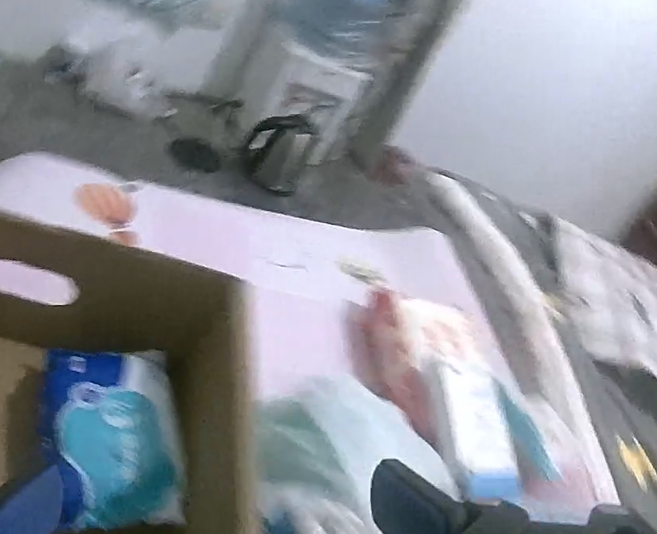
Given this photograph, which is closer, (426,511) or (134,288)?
(426,511)

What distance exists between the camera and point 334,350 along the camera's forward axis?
0.568 meters

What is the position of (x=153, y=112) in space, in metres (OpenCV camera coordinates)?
(-0.500, -0.463, 1.649)

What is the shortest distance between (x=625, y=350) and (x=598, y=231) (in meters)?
2.366

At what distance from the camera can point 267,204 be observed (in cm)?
161.7

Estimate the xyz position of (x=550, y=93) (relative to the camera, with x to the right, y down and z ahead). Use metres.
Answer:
(0.909, -0.702, 2.195)

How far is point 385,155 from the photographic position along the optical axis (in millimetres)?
2103

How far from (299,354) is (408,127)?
5.682ft

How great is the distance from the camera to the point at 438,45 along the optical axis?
1816 mm

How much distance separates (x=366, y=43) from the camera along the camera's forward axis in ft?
5.519

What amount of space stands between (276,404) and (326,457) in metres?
0.069

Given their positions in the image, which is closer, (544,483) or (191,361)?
(191,361)

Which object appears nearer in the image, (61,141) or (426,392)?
(426,392)

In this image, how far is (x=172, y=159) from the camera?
1545 millimetres

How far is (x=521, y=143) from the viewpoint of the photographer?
2.331m

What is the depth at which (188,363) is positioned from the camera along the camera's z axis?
39.1 cm

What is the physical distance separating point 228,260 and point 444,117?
5.696ft
